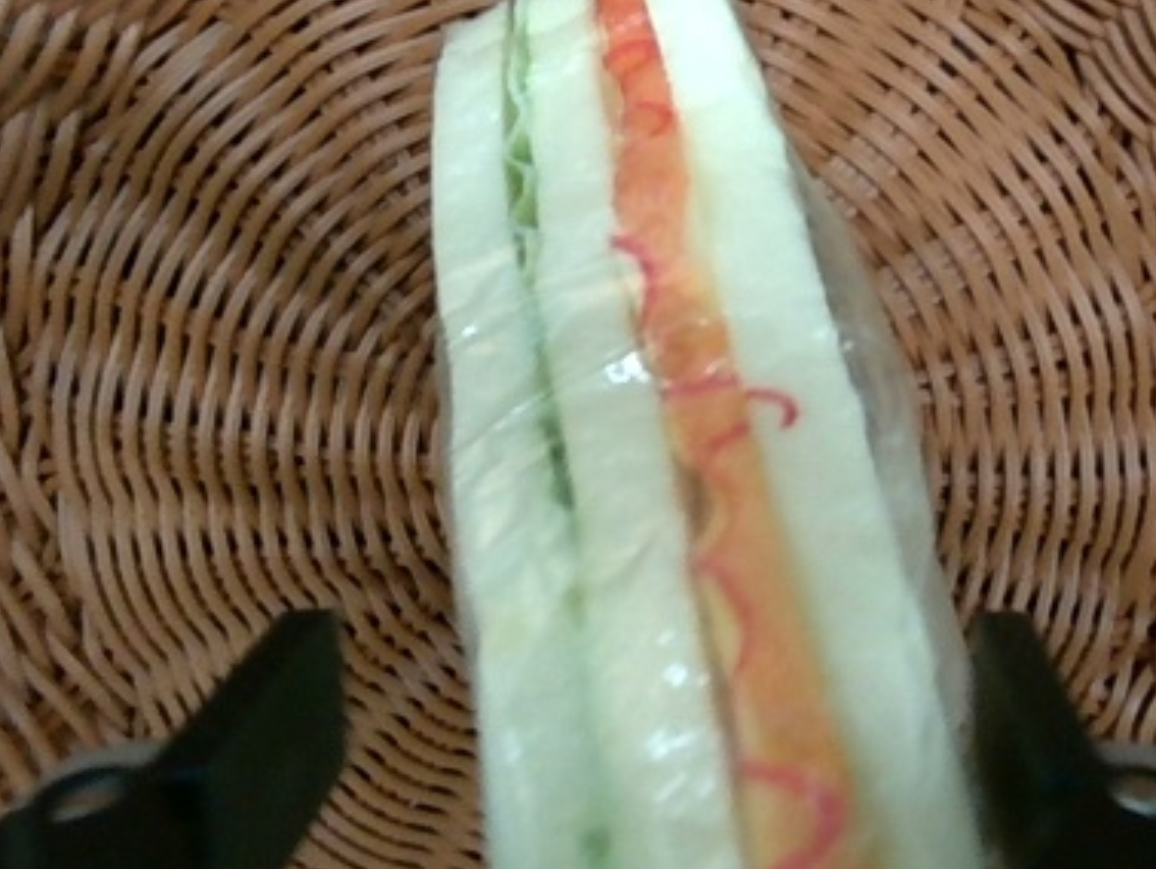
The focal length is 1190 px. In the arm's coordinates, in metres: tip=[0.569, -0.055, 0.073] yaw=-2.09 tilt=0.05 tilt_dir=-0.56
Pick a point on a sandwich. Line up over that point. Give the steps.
Sandwich: pixel (671, 521)
Going straight down, the gripper lands at: (666, 643)
Error right in the picture: about 0.004 m
Error up in the picture: about 0.029 m
Picture right, in the arm's axes = (cos(yaw), sin(yaw)) = (cos(-2.09), sin(-2.09)) = (-0.496, -0.868)
Picture up, in the arm's axes = (-sin(yaw), cos(yaw)) = (0.868, -0.496)
Move = error right * picture right + error up * picture up = 0.004 * (-0.496, -0.868) + 0.029 * (0.868, -0.496) = (0.023, -0.018) m
Target = tip + move = (0.569, -0.055) + (0.023, -0.018) = (0.592, -0.073) m
Distance to move = sqrt(0.023^2 + (-0.018)^2) = 0.029 m
Lined up to begin with (within 0.02 m)? 0.029 >= 0.02, so no
